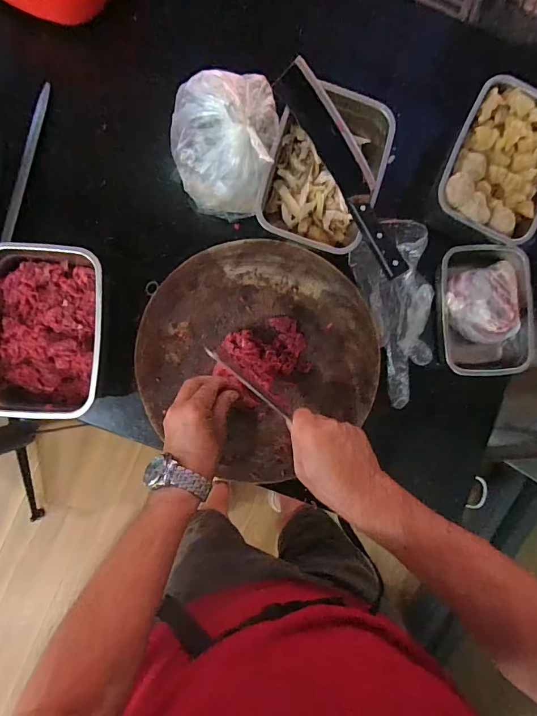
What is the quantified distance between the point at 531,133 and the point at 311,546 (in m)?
0.68

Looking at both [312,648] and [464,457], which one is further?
[464,457]

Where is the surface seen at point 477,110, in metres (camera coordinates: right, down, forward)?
(0.277, -0.329, 0.540)

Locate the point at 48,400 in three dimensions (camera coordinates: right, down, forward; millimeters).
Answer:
(-300, 58, 556)

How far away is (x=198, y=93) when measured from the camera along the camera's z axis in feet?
1.64

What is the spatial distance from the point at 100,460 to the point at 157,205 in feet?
2.88

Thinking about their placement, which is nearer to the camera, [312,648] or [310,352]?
[312,648]

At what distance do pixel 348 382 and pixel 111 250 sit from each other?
1.280 ft

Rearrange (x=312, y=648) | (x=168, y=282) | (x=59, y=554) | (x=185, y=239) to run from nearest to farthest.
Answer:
(x=312, y=648) → (x=168, y=282) → (x=185, y=239) → (x=59, y=554)

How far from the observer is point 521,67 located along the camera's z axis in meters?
1.44

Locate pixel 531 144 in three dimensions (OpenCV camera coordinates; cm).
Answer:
(35.2, -28.5, 54.4)

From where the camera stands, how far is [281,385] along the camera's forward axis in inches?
22.13

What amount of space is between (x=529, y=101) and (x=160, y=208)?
0.53 meters

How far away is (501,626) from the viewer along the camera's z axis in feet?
1.09

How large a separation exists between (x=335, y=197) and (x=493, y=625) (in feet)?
1.69

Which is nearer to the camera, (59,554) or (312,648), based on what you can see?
(312,648)

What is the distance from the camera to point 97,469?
47.81 inches

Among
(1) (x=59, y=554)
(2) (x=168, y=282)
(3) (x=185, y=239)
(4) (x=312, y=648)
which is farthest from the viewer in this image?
(1) (x=59, y=554)

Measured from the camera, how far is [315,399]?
1.878 ft

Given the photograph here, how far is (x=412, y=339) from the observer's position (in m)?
0.61

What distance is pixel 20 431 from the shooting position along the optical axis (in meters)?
1.17

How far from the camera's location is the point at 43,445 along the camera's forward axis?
46.91 inches

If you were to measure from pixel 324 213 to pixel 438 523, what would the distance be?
1.378 feet
